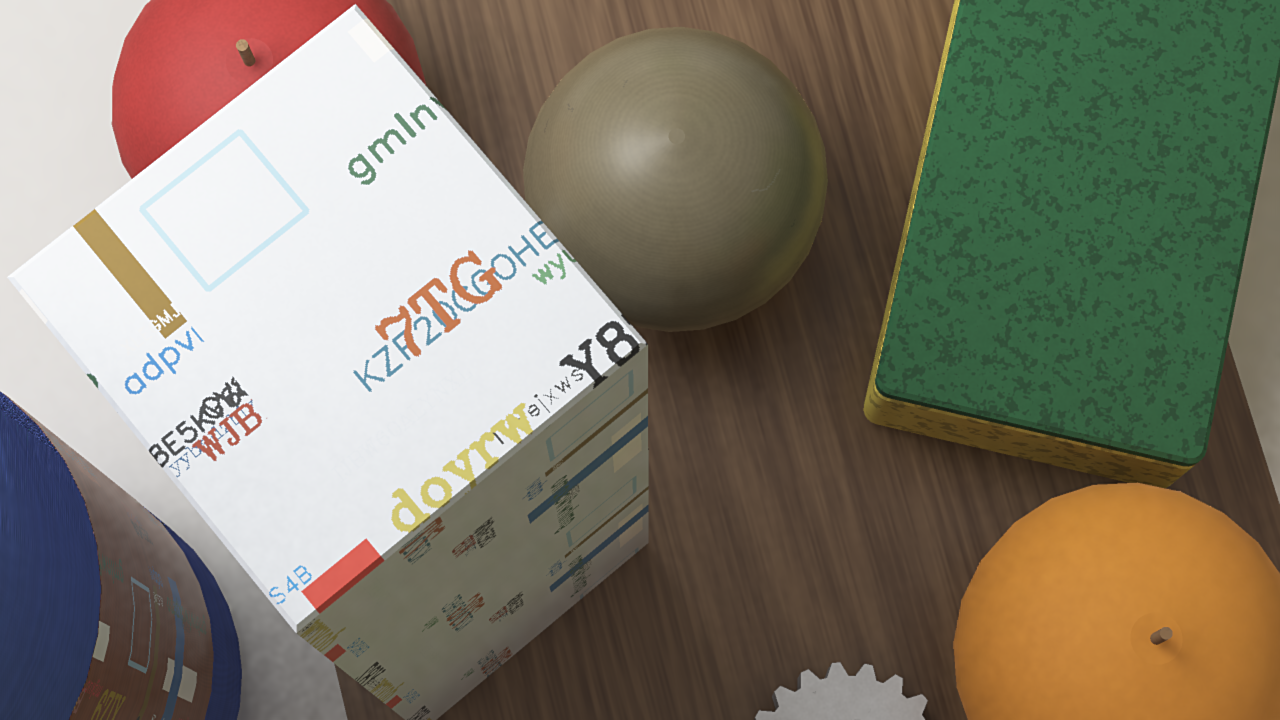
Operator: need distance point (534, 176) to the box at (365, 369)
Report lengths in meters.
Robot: approximately 0.184m
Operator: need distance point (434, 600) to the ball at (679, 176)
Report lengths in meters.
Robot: approximately 0.135m
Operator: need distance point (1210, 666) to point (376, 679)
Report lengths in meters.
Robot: approximately 0.169m
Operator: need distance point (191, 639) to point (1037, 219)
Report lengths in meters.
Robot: approximately 0.201m
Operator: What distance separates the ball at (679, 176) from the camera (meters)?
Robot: approximately 0.544m
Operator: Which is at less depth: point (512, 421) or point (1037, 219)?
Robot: point (512, 421)
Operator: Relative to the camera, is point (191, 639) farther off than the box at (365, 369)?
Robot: yes
